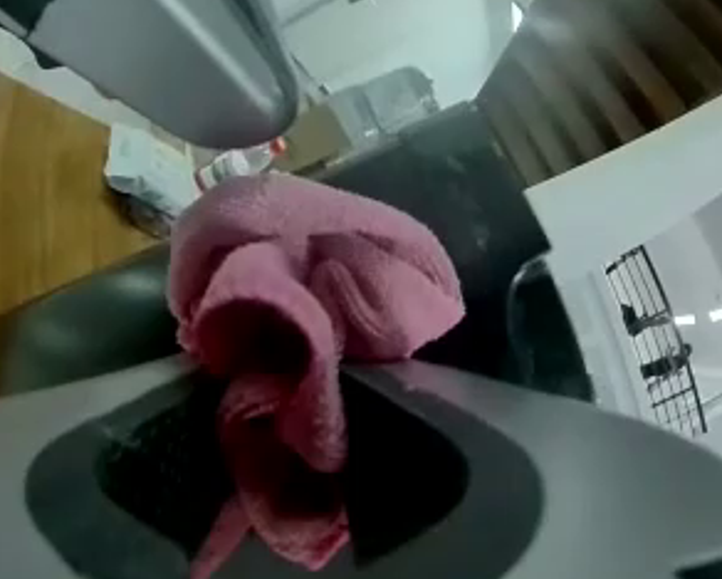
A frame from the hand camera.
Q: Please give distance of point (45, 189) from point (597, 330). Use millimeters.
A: 7017 millimetres
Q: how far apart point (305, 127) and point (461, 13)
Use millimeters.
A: 2843 millimetres
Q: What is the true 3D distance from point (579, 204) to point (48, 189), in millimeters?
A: 1392 millimetres
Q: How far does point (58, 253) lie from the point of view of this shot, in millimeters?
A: 394 millimetres
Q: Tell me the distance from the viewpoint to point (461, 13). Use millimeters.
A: 3320 millimetres
